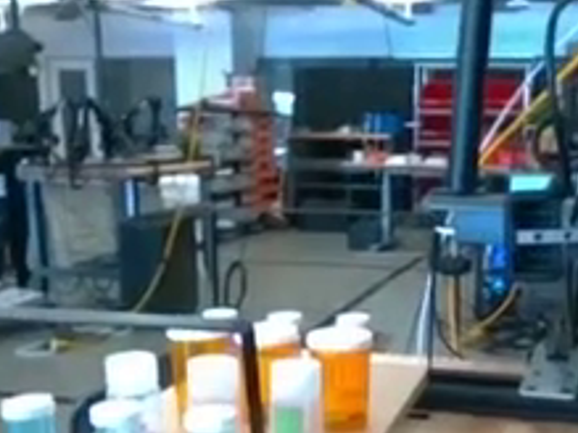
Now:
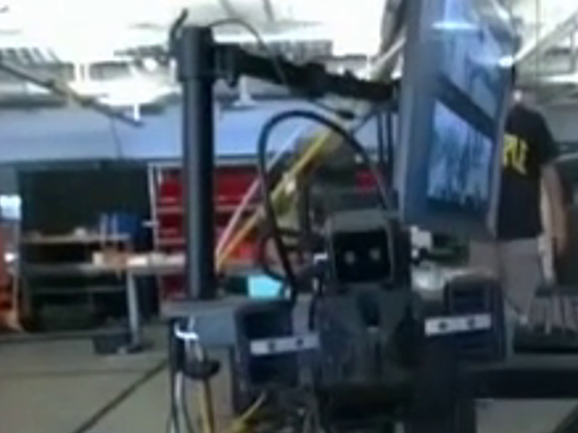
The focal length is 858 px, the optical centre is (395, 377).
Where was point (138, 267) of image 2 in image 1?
[396, 167]
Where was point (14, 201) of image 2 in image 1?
[288, 97]
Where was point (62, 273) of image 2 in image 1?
[324, 168]
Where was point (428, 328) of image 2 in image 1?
out of view
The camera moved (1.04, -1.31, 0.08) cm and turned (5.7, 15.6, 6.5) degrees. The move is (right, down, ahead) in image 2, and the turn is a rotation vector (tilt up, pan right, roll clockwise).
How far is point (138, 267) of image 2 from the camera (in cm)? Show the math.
Match in image 1: (396, 167)
Lens distortion: small
Without the rotation = (396, 167) rotated by (-5.7, -15.6, -6.5) degrees = (139, 264)
Disparity in y = 264 - 267 = -3 px, too small to triangulate
Depth by eye: about 393.9 cm
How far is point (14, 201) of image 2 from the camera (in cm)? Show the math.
Match in image 1: (288, 97)
Lens distortion: small
Without the rotation = (288, 97) rotated by (-5.7, -15.6, -6.5) degrees = (14, 199)
Disparity in y = 199 - 201 = -2 px, too small to triangulate
Depth by eye: about 398.9 cm
